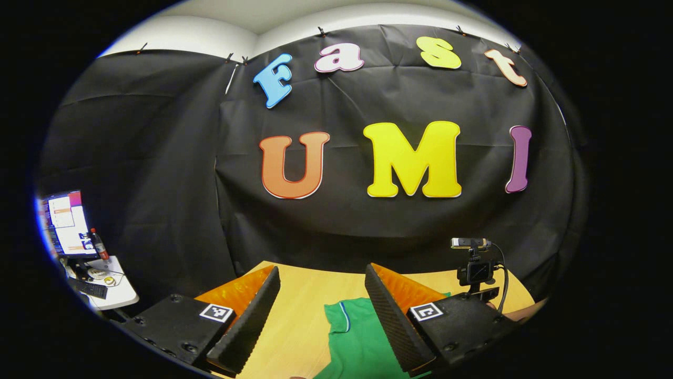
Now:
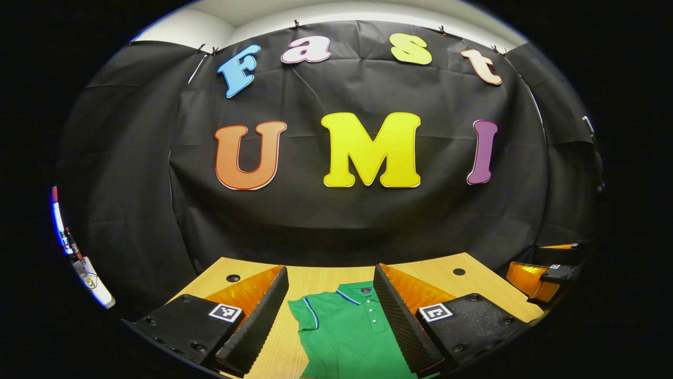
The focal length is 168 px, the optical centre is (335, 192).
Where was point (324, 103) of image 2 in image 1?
[364, 113]
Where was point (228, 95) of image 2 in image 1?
[268, 105]
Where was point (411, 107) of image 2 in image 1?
[449, 115]
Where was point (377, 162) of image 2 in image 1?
[420, 172]
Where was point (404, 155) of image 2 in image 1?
[445, 164]
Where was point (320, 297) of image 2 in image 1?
[355, 302]
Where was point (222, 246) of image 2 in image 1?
[267, 250]
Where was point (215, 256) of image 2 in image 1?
[258, 259]
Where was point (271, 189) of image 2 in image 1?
[316, 198]
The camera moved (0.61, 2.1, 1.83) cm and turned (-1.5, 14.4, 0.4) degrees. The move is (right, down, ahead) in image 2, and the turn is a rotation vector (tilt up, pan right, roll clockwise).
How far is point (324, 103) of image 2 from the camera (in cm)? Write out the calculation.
Same point in image 1: (364, 113)
Lens distortion: too large to triangulate
Depth by eye ≈ 49.2 cm
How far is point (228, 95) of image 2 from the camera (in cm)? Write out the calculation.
Same point in image 1: (268, 105)
Lens distortion: too large to triangulate
Depth by eye ≈ 48.1 cm
